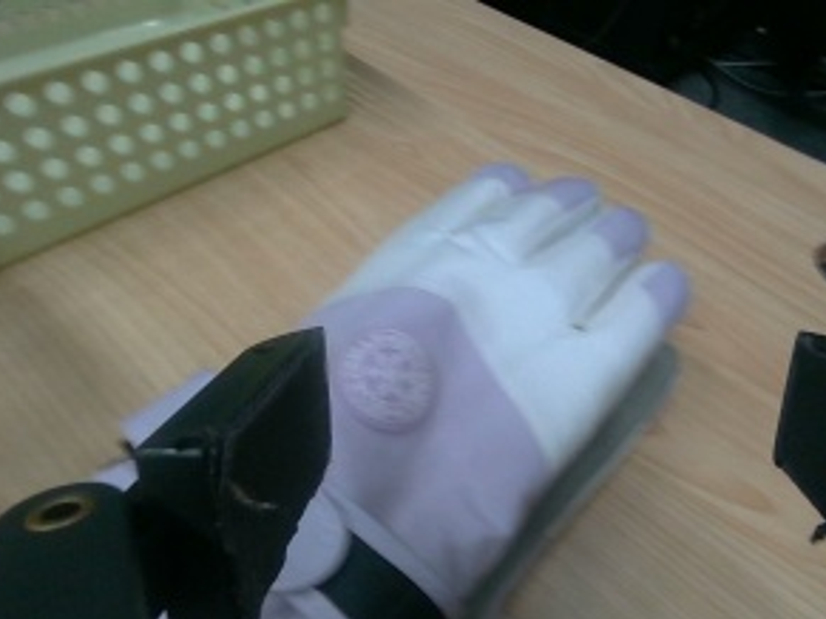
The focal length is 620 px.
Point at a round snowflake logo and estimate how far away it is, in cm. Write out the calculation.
Position in the image: (387, 376)
Edges: (342, 380), (432, 380)
Span in pixels = 432 - 342 = 90 px
True span: about 2.5 cm
Distance = focal length * true span / span in pixels = 620 * 2.5 / 90 = 17.2 cm
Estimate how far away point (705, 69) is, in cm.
175.3
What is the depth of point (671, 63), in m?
1.657
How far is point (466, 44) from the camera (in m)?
0.463
